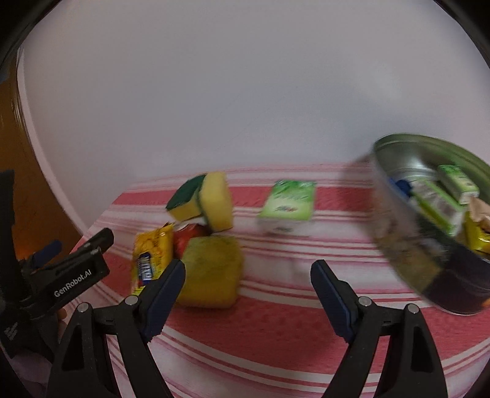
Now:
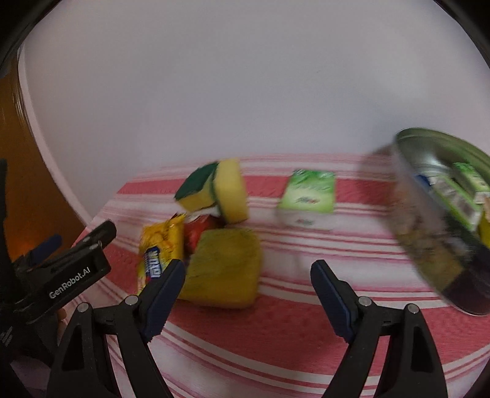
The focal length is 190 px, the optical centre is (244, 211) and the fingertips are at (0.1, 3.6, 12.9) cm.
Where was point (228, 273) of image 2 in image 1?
[211, 276]
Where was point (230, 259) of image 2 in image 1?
[213, 264]
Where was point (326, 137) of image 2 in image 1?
[309, 147]
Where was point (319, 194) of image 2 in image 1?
[297, 203]
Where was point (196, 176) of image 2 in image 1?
[186, 187]
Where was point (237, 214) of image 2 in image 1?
[223, 223]
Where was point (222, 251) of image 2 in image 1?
[206, 256]
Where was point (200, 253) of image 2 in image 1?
[187, 259]
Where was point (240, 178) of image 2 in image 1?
[226, 189]
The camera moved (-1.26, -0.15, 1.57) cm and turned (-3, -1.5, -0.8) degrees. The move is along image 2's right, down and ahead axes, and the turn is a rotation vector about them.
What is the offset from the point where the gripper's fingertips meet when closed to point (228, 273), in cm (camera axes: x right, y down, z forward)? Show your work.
Match in image 1: (211, 276)
Lens distortion: too large to triangulate
Depth by eye ≈ 13.6 cm
Right of the camera ≈ -1.2 cm
Down from the camera ≈ 4.6 cm
From the fingertips = (right, down, depth) - fingertips = (-1.2, 4.6, 13.6) - (0.1, 3.6, 12.9) = (-1.3, 1.0, 0.7) cm
Would closing now pinch that exact spot? maybe
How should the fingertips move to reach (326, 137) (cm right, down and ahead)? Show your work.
Match in image 1: (309, 147)
Lens distortion: too large to triangulate
Depth by eye ≈ 27.7 cm
Right of the camera ≈ 13.7 cm
Down from the camera ≈ -12.4 cm
From the fingertips = (right, down, depth) - fingertips = (13.7, -12.4, 27.7) - (0.1, 3.6, 12.9) = (13.6, -16.0, 14.8) cm
Would closing now pinch that exact spot? no
